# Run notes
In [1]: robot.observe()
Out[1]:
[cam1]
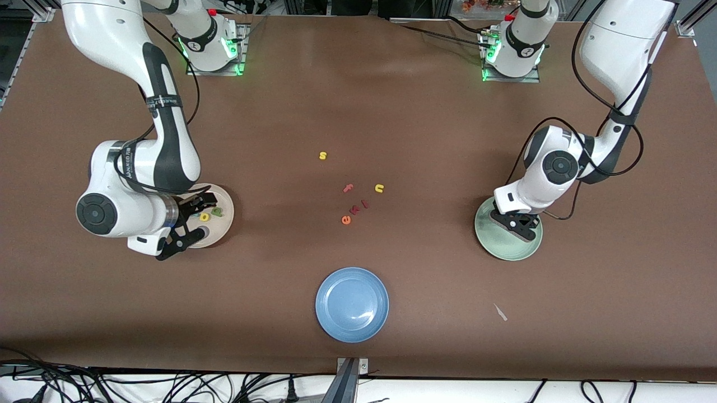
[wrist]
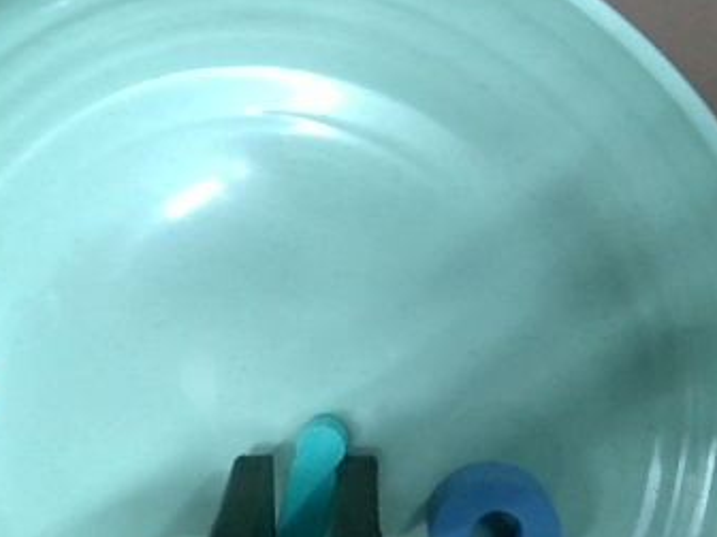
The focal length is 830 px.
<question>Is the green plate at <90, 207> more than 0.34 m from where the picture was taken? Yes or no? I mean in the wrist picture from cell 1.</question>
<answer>No.</answer>
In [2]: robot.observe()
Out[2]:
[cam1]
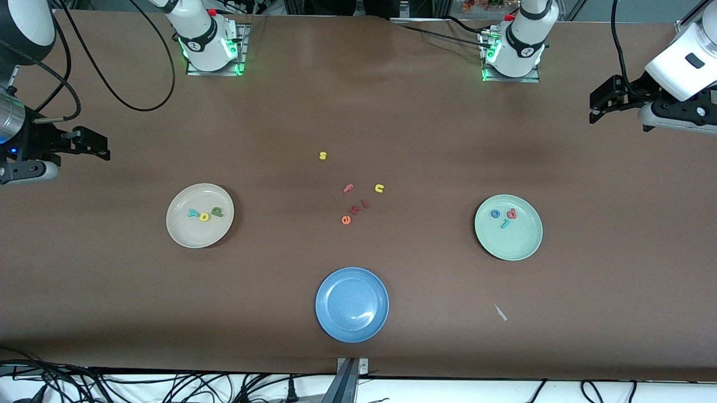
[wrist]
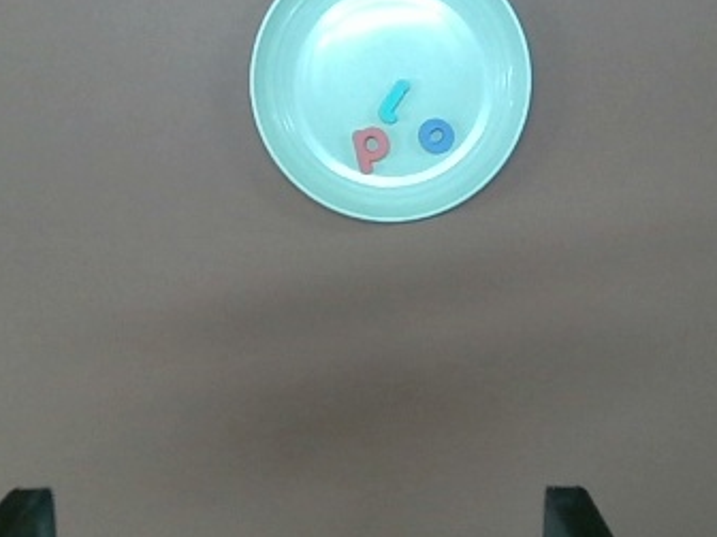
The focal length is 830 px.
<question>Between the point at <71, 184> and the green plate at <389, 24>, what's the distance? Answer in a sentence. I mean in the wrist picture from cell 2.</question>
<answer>The green plate at <389, 24> lies at a distance from the point at <71, 184> of about 0.265 m.</answer>
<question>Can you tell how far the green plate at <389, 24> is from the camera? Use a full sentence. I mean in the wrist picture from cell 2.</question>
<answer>The distance from the camera to the green plate at <389, 24> comes out to 0.582 m.</answer>
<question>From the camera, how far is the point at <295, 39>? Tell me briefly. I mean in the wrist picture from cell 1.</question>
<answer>The depth of the point at <295, 39> is 0.147 m.</answer>
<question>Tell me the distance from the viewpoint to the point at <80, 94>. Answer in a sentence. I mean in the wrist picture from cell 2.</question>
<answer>Looking through the camera, the point at <80, 94> is about 0.601 m away.</answer>
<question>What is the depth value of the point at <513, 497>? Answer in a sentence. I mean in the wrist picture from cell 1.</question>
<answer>The range from the camera to the point at <513, 497> is 0.158 m.</answer>
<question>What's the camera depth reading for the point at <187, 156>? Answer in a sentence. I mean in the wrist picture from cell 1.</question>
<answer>From the lens, the point at <187, 156> is about 0.157 m away.</answer>
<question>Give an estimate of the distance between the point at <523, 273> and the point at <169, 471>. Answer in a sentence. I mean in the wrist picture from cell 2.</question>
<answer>A string stretched from the point at <523, 273> to the point at <169, 471> would measure 0.318 m.</answer>
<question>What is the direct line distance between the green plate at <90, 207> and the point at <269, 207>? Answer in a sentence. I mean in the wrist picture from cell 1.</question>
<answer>As the crow flies, the green plate at <90, 207> to the point at <269, 207> is 0.035 m.</answer>
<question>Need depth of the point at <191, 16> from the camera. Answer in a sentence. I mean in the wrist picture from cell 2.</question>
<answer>From the lens, the point at <191, 16> is about 0.587 m away.</answer>
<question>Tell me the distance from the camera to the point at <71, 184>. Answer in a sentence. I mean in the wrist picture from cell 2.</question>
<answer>The photo places the point at <71, 184> at a depth of 0.616 m.</answer>
